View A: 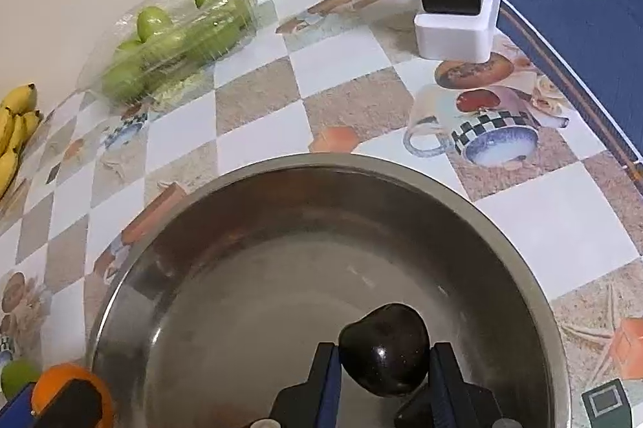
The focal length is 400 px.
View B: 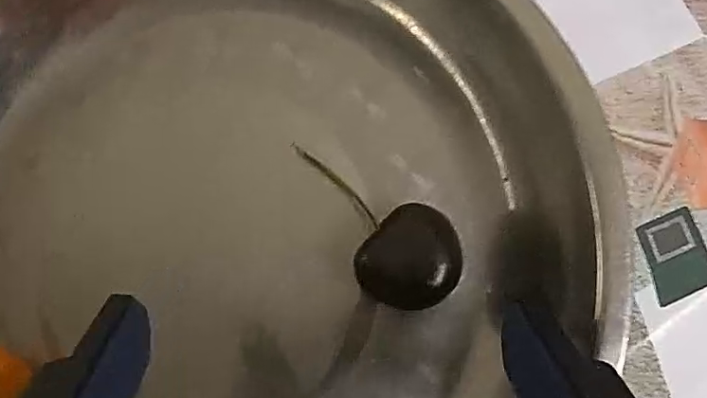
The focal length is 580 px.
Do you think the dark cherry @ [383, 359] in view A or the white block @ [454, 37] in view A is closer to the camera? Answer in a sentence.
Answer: Of the dark cherry @ [383, 359] in view A and the white block @ [454, 37] in view A, nearest the camera position is the dark cherry.
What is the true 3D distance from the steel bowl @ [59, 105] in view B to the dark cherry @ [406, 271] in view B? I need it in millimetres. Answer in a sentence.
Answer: The distance separating the steel bowl @ [59, 105] in view B and the dark cherry @ [406, 271] in view B is roughly 136 mm.
